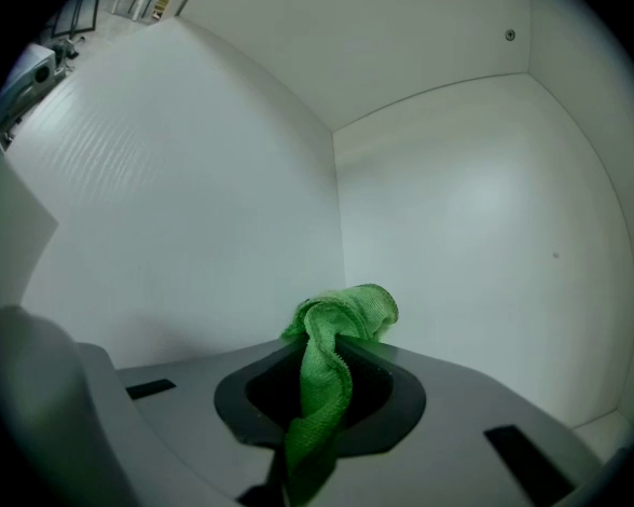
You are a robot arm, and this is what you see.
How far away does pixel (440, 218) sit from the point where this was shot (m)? approximately 0.120 meters
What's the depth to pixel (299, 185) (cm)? approximately 14.7 centimeters
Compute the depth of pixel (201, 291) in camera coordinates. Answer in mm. approximately 74 millimeters
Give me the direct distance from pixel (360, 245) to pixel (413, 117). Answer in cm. approximately 16.3 centimeters
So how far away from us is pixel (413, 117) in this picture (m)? approximately 0.136 meters
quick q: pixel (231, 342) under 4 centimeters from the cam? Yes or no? no
